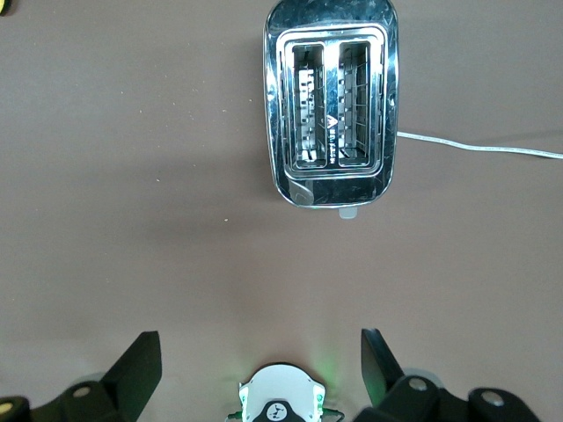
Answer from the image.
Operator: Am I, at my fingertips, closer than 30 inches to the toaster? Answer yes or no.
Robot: Yes
